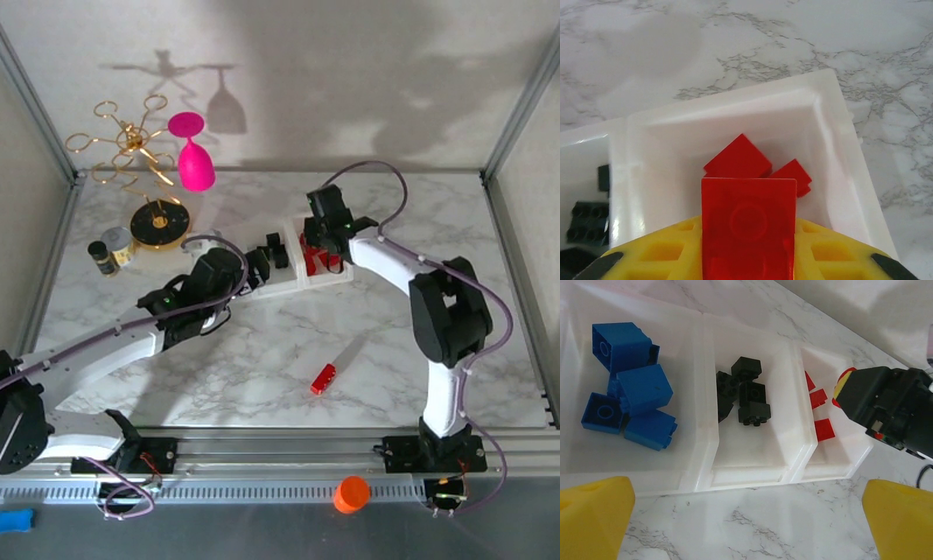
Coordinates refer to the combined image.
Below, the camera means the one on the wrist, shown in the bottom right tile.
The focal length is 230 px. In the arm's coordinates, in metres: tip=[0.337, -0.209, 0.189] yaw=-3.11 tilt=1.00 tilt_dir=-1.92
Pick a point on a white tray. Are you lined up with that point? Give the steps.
White tray: pixel (705, 408)
Going straight down, the gripper lands at: (662, 501)
Error right in the picture ≈ 0.011 m
Error up in the picture ≈ 0.079 m
Picture right, in the arm's axes = (cos(yaw), sin(yaw)) = (cos(-3.11), sin(-3.11)) = (-1.000, -0.032)
Picture up, in the arm's axes = (-sin(yaw), cos(yaw)) = (0.032, -1.000)
Move = error right · picture right + error up · picture up = 0.011 · (-1.000, -0.032) + 0.079 · (0.032, -1.000) = (-0.008, -0.079) m
Target = tip + move = (0.337, -0.209) + (-0.008, -0.079) = (0.329, -0.288) m
Distance to move = √((-0.008)² + (-0.079)²) = 0.079 m
Lined up (within 0.02 m)? 0.079 ≥ 0.02, so no
